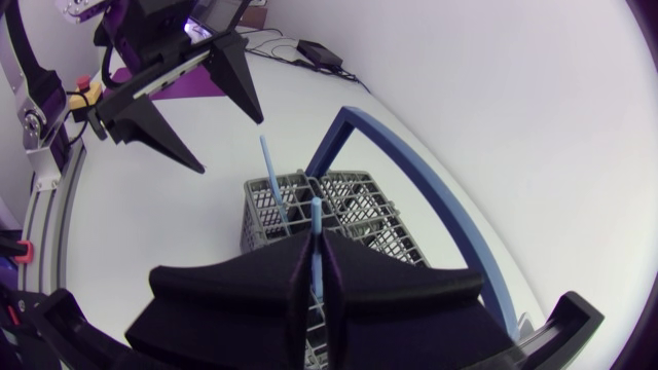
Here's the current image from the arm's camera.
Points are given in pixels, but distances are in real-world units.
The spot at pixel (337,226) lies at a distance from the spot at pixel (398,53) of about 767 millimeters.
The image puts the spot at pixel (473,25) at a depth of 473 millimeters.
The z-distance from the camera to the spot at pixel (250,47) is 855 millimeters.
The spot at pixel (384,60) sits 800 millimeters from the camera.
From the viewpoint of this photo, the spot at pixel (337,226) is 204 millimeters away.
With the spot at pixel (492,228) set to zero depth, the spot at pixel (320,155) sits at -311 millimeters.
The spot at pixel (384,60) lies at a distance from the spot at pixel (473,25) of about 387 millimeters.
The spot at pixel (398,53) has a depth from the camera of 737 millimeters.
